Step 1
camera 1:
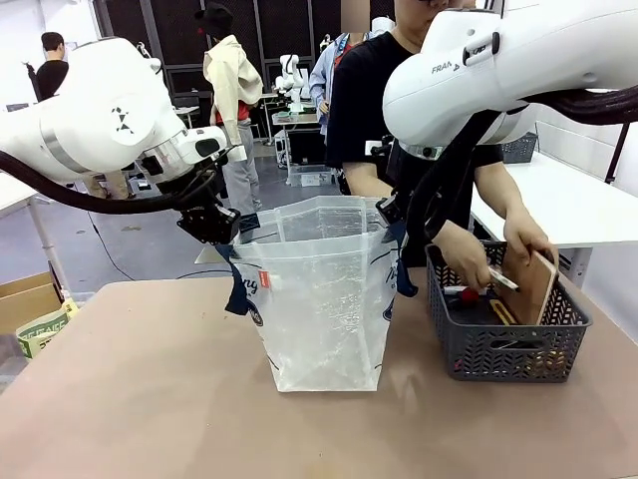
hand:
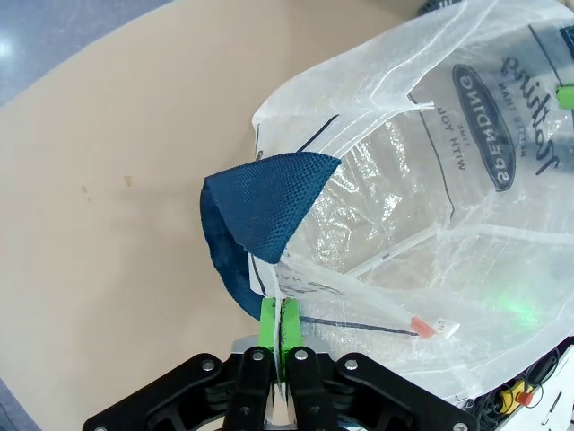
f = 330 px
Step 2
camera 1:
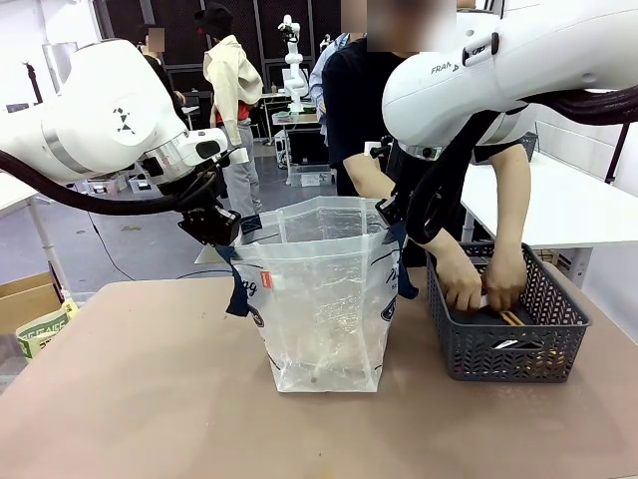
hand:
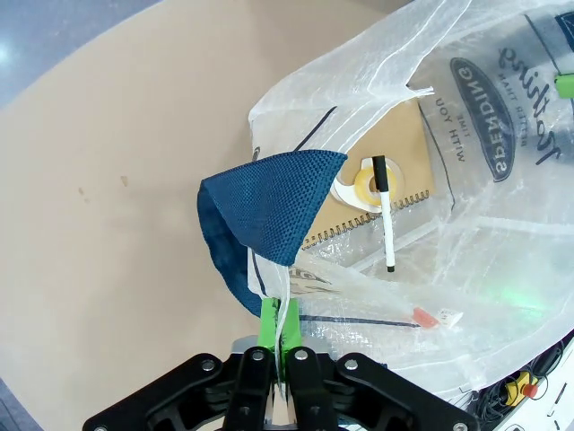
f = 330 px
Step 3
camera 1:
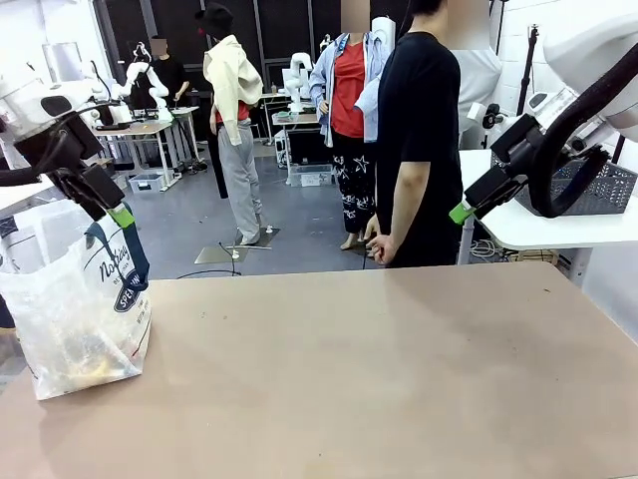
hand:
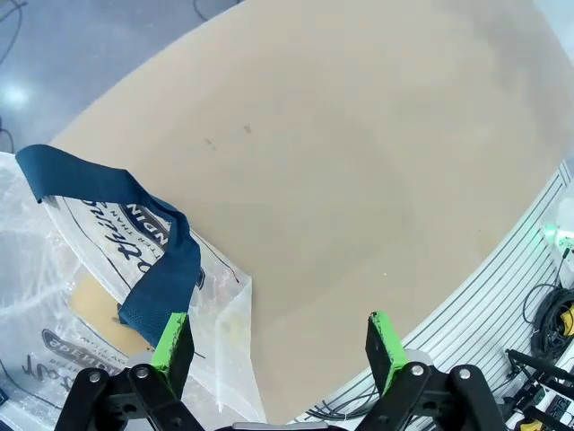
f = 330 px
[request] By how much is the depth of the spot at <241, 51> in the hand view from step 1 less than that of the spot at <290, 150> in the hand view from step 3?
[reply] 0.100 metres
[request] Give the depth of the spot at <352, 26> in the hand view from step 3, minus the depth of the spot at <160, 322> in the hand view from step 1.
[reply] 0.100 metres
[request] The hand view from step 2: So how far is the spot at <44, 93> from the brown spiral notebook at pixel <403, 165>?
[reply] 0.468 metres
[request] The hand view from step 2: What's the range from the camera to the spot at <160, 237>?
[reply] 0.353 metres
